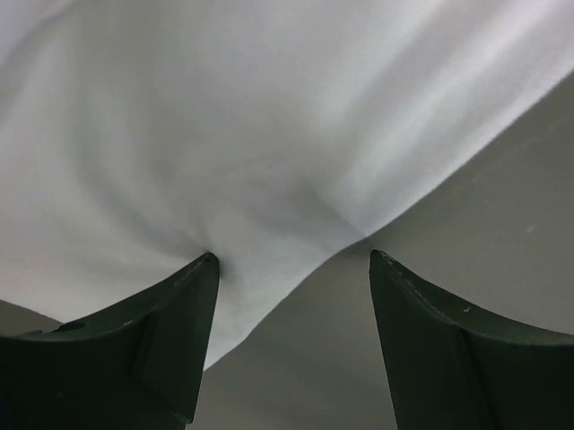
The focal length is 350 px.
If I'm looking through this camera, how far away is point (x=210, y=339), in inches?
It's 7.3 inches away.

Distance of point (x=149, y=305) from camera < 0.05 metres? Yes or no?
No.

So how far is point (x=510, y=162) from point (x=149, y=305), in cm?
Looks like 12.7 centimetres.

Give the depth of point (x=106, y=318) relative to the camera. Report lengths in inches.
Looks like 3.1 inches.

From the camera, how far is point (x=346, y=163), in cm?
It's 11.8 centimetres away.

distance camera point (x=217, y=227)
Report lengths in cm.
It's roughly 13.6 centimetres from the lens.

